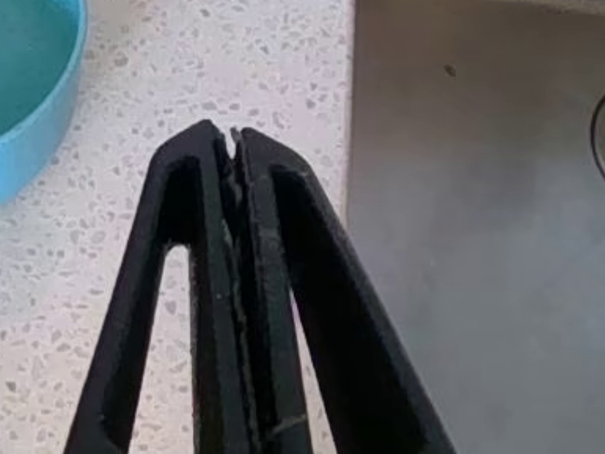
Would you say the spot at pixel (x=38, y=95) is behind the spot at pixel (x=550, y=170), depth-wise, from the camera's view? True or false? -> False.
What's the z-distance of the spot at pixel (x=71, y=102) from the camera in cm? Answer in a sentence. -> In this image, the depth of the spot at pixel (x=71, y=102) is roughly 34.0 centimeters.
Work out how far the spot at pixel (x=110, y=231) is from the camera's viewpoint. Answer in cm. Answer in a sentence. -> The depth at the spot at pixel (x=110, y=231) is 35.5 centimeters.
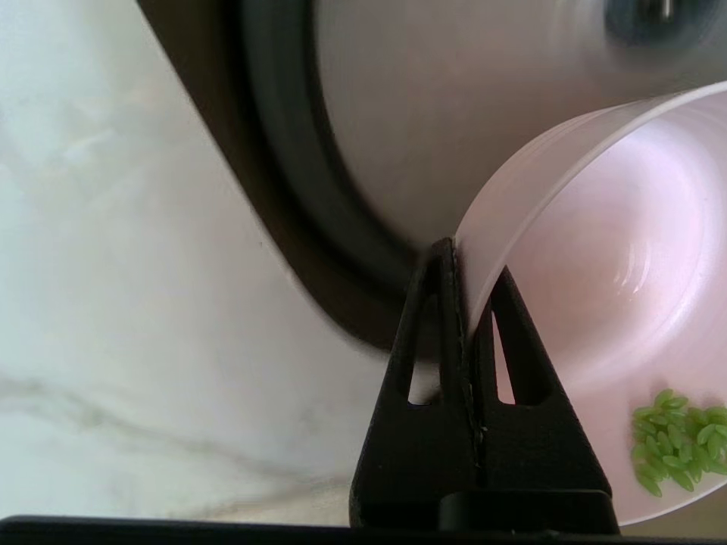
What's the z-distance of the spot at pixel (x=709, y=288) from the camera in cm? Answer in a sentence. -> In this image, the depth of the spot at pixel (x=709, y=288) is roughly 17.2 centimeters.
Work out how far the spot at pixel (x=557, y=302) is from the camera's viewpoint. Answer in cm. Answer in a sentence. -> The depth at the spot at pixel (x=557, y=302) is 18.2 centimeters.
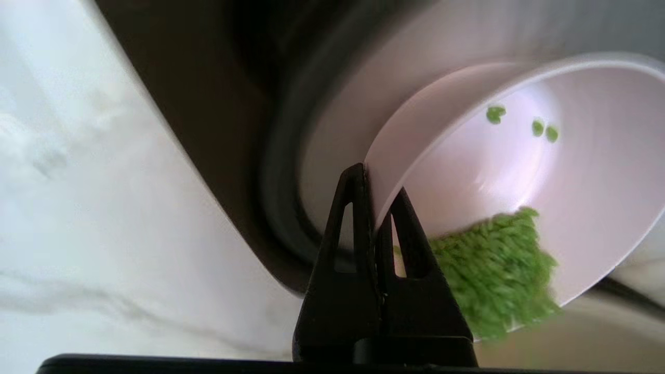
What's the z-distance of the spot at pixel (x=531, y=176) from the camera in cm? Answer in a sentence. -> In this image, the depth of the spot at pixel (x=531, y=176) is roughly 18.0 centimeters.
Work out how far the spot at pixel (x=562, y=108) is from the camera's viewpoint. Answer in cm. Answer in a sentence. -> The depth at the spot at pixel (x=562, y=108) is 15.1 centimeters.
